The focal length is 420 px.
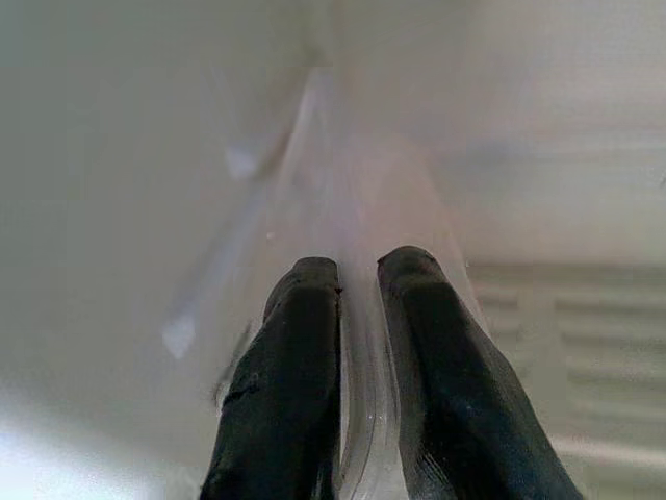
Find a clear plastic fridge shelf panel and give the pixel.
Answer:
(359, 208)

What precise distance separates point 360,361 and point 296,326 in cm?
2.0

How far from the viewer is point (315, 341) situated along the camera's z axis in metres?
0.07

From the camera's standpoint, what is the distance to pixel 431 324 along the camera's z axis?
0.07 metres

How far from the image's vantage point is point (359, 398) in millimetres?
82

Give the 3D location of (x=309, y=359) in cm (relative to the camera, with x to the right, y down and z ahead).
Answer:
(-0.4, 1.7, 6.4)

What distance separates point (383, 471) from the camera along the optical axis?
8.4 cm

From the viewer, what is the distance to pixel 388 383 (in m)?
0.08

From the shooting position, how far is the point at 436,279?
8.5 centimetres

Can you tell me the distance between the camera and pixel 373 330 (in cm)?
8.5

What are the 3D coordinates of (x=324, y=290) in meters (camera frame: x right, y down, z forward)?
(-0.002, 0.009, 0.081)

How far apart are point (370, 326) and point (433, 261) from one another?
2.2 centimetres

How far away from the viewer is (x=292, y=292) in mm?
80
